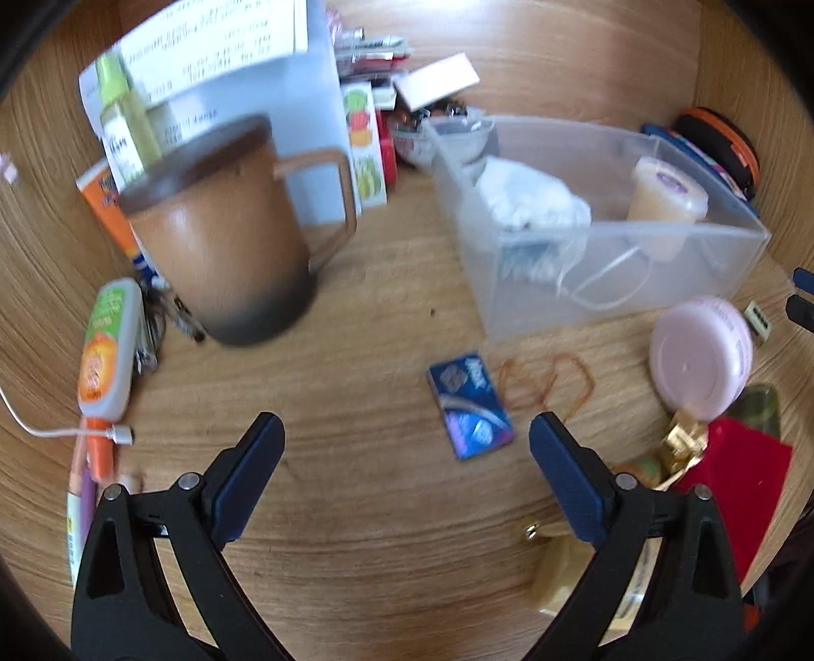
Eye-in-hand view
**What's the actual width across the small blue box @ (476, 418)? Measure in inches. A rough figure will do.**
About 1 in

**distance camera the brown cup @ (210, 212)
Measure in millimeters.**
About 106 mm

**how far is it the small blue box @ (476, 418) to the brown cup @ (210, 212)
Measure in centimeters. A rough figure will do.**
About 15 cm

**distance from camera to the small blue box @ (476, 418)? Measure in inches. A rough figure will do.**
About 5 in

